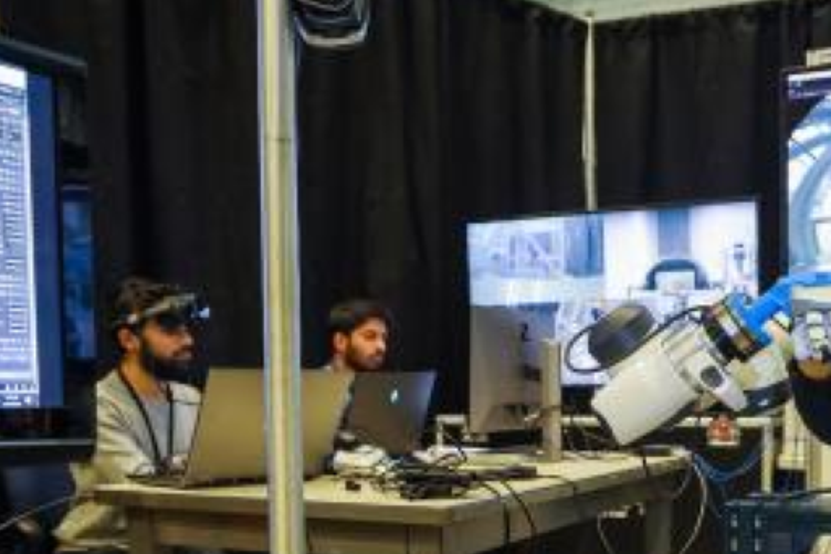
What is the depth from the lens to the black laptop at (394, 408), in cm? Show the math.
Edges: (344, 413), (430, 413)
Real span parallel to the image plane ≈ 22.7 cm
Span in the image = 430 - 344 = 86 px
Focal length ≈ 1040 px
Distance = focal length * real span / span in the image = 1040 * 22.7 / 86 = 274.5 cm
